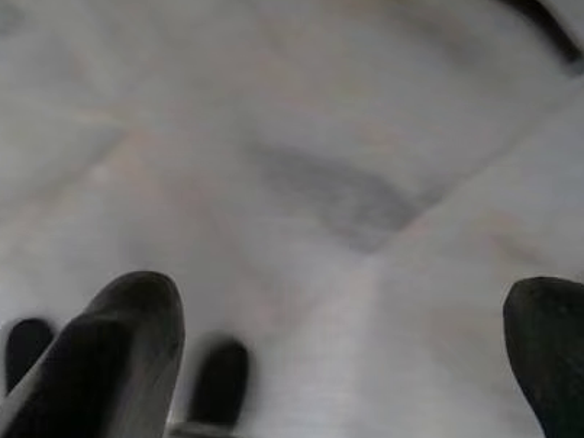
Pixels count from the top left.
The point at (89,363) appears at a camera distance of 6.4 cm.
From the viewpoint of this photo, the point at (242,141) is 64.7 cm away.
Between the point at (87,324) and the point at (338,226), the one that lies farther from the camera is the point at (338,226).
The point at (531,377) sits 9.3 cm from the camera.
